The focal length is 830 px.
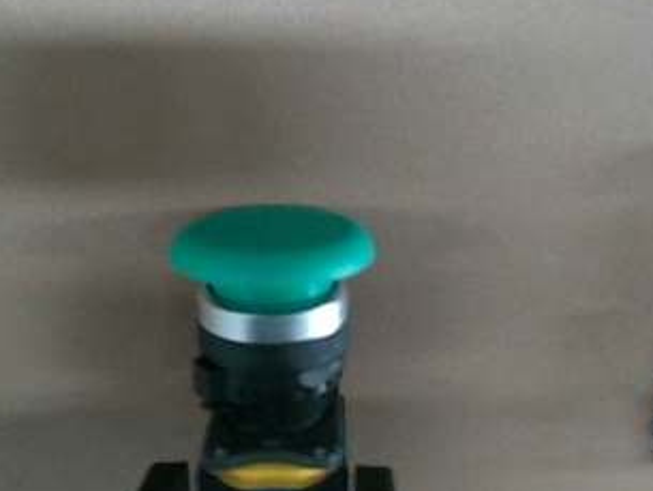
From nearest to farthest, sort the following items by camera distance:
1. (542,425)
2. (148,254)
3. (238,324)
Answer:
(238,324)
(148,254)
(542,425)

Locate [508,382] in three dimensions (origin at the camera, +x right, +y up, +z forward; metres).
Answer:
(0.043, -0.032, 0.195)

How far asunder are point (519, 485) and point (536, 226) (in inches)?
2.59

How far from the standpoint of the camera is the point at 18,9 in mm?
157

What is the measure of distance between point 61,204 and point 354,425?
0.269 feet

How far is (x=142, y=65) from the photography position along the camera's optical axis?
16.4 cm

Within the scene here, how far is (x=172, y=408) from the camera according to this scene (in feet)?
0.612

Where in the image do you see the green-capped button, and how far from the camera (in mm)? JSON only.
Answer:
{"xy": [275, 339], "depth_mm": 154}

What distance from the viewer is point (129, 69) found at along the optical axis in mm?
163

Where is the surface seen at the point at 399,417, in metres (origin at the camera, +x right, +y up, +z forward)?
(0.017, -0.040, 0.194)

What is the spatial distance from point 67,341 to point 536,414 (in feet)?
0.358

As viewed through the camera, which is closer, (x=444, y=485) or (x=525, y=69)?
(x=525, y=69)

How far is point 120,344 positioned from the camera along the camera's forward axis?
0.180 meters

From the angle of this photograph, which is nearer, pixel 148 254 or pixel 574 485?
pixel 148 254

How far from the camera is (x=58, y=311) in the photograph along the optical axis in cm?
17.6

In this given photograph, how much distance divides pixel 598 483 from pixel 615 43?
0.350 ft

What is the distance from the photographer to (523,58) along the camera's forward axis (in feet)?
0.565

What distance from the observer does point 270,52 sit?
0.166m
